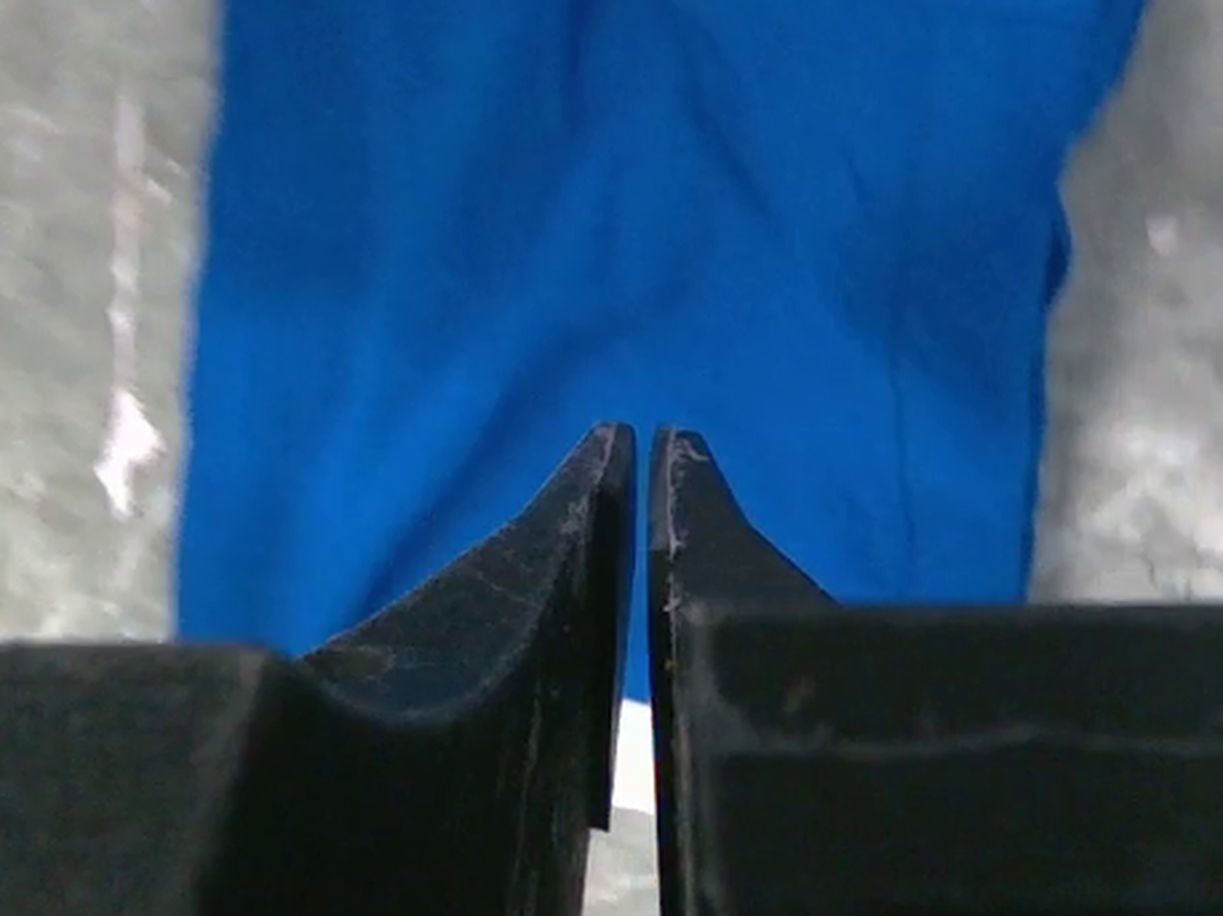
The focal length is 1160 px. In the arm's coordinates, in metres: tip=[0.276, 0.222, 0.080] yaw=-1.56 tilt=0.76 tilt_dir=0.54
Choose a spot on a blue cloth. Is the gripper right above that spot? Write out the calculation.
Blue cloth: pixel (682, 17)
Going straight down, the gripper lands at: (798, 352)
Gap right in the picture ≈ -0.020 m
Gap up in the picture ≈ 0.055 m
Picture right, in the arm's axes = (cos(yaw), sin(yaw)) = (cos(-1.56), sin(-1.56)) = (0.011, -1.000)
Picture up, in the arm's axes = (-sin(yaw), cos(yaw)) = (1.000, 0.011)
Move = gap right × picture right + gap up × picture up = -0.020 × (0.011, -1.000) + 0.055 × (1.000, 0.011) = (0.055, 0.021) m
New position = tip + move = (0.276, 0.222) + (0.055, 0.021) = (0.331, 0.243) m
Length of the move = √(0.055² + 0.021²) = 0.059 m
Lined up (within 0.02 m)? 0.059 ≥ 0.02, so no
